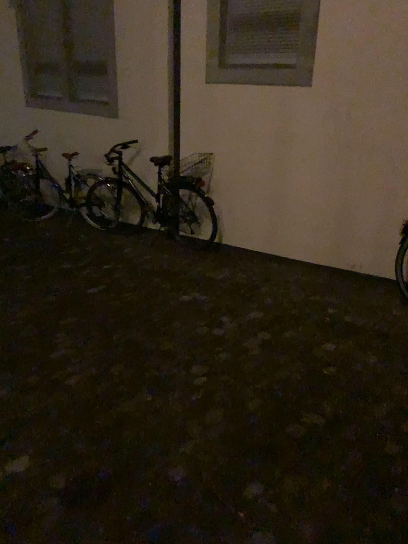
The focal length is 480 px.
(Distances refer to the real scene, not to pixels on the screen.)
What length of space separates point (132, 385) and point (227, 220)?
2.45 meters

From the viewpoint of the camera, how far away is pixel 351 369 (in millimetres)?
2591

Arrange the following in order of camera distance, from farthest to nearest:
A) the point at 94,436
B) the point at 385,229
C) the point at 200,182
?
the point at 200,182, the point at 385,229, the point at 94,436

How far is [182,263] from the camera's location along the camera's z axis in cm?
440

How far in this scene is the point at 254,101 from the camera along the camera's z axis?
13.2ft

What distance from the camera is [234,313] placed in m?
3.34

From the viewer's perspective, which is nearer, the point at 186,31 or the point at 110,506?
the point at 110,506

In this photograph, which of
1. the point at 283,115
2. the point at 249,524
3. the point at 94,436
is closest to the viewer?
the point at 249,524

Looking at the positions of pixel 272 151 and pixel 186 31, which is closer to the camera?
pixel 272 151

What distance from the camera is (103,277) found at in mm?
4099

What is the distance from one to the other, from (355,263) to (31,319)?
2.50m

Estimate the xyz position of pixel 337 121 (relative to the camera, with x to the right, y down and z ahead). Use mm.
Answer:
(1007, -1129, 3570)

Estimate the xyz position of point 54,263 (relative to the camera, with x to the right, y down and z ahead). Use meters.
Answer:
(-1.41, -0.08, 4.48)

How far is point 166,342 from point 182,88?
8.96ft

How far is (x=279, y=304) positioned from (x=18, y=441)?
1.99 meters

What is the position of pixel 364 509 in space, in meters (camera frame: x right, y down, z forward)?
(0.57, 0.85, 1.70)

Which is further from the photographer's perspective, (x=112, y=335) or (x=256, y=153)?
(x=256, y=153)

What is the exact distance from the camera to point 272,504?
1.72 metres

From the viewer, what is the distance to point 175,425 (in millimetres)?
2166

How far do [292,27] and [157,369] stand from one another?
2.86 metres

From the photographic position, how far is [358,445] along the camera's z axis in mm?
2008

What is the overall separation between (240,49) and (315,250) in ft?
5.97

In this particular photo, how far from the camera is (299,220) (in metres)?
4.05
